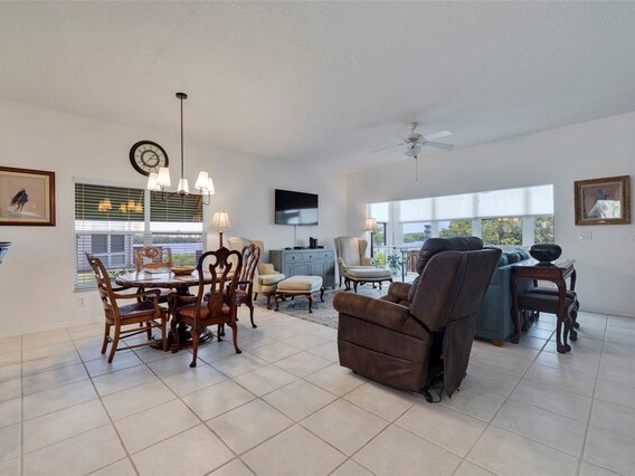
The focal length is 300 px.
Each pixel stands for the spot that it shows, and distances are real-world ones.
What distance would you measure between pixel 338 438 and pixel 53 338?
3.49 m

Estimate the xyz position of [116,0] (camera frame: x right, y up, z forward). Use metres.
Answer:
(-1.38, 1.63, 2.00)

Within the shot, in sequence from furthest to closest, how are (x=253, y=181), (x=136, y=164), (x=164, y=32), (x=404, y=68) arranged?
(x=253, y=181) > (x=136, y=164) > (x=404, y=68) > (x=164, y=32)

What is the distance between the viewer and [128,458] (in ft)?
4.91

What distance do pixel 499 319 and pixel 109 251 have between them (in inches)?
194

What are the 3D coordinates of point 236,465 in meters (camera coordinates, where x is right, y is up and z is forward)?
(-0.41, -1.13, 1.47)

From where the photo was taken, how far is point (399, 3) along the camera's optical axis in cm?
213

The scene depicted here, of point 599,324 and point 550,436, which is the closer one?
point 550,436

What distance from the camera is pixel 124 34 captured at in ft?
7.63

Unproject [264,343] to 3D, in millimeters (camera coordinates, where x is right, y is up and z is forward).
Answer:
(-572, -1123, 3169)

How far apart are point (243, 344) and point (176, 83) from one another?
2.83 meters

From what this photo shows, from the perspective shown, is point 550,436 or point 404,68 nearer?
point 550,436

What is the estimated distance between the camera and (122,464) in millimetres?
1458

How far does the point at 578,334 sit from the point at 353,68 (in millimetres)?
3807

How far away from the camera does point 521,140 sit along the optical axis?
505 centimetres

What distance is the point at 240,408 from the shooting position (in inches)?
77.0

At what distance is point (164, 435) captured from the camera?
1680mm

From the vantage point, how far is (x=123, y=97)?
3.36m

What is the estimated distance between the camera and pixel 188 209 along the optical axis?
192 inches

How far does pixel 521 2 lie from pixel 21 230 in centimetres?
537

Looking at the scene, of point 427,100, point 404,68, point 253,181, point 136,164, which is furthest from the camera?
point 253,181

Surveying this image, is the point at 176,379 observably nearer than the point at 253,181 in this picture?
Yes

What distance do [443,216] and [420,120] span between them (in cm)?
257
